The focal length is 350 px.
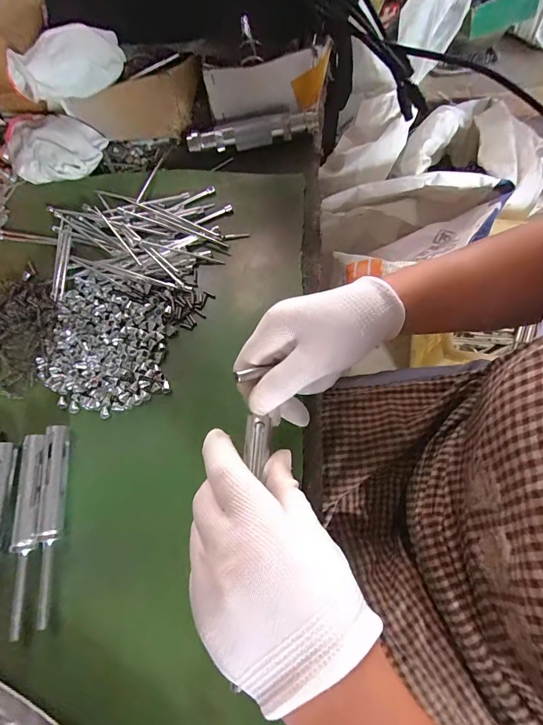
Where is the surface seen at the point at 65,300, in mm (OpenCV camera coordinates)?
(-200, -60, 341)

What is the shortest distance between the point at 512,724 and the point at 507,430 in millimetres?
248

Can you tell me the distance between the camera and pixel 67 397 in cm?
31.2

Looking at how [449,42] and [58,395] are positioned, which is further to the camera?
[449,42]

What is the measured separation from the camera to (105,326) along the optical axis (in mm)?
329

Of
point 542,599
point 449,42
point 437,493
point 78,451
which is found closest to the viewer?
point 542,599

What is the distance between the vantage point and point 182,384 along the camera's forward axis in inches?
12.24

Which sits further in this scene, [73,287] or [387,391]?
[387,391]

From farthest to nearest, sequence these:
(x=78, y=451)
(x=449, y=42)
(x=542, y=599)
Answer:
(x=449, y=42)
(x=78, y=451)
(x=542, y=599)

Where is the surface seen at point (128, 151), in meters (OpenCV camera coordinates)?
(-0.164, -0.242, 0.404)

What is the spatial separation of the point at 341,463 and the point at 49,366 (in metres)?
0.31

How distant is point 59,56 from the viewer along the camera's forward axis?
1.034ft

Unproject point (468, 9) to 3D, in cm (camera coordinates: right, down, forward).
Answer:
(41.9, -75.1, 74.7)

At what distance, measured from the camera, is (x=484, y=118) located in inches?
32.40

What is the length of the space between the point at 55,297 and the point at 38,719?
1.050 feet

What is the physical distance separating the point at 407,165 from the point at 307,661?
0.91 metres

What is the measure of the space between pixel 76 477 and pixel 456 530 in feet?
1.09

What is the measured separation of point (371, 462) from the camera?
378mm

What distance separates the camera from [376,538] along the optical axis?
41.5cm

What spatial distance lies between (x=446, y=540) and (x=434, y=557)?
19mm

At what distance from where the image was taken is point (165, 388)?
0.31m

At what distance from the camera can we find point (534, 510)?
0.20m

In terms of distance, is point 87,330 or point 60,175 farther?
point 60,175
